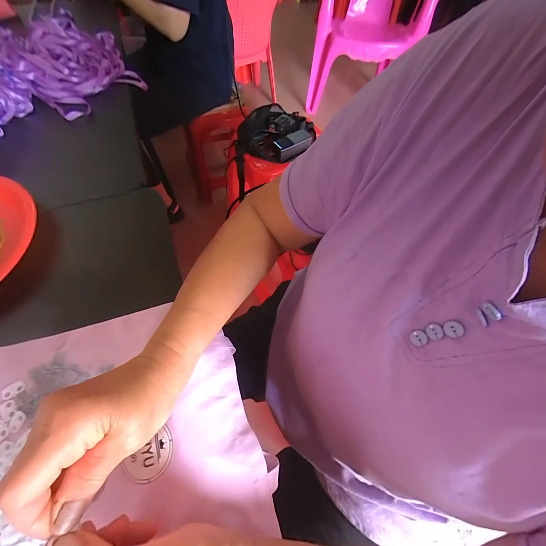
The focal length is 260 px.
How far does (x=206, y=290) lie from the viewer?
26.7 centimetres

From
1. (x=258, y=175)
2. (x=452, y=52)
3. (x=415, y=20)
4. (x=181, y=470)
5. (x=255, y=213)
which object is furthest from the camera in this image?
(x=415, y=20)

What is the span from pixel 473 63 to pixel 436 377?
0.695ft

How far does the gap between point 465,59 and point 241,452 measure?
0.351 m

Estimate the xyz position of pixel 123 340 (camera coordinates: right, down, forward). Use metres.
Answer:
(-0.162, 0.074, 0.279)

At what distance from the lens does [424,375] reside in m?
0.196

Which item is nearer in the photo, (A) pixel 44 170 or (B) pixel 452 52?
(B) pixel 452 52

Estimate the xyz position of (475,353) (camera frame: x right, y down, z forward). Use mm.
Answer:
(140, 56, 179)

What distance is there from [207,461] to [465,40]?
369 mm

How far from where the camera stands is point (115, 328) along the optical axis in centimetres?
28.7

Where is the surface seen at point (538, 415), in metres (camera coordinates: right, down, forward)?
(0.154, 0.083, 0.150)

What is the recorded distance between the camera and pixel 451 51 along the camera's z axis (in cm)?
17.1

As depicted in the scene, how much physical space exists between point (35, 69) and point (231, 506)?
72.9 centimetres

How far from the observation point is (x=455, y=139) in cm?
17.4

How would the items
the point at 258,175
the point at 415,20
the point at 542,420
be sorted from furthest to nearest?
the point at 415,20 → the point at 258,175 → the point at 542,420

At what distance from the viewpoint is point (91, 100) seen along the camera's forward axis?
1.566 ft

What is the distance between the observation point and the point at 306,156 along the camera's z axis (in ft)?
0.900

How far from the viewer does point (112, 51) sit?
52.1 centimetres

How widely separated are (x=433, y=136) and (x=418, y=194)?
0.129 feet

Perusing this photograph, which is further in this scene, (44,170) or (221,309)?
(44,170)

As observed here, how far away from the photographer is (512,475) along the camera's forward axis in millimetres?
159

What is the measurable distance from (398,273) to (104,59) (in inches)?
26.56

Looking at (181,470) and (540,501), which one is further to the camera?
(181,470)
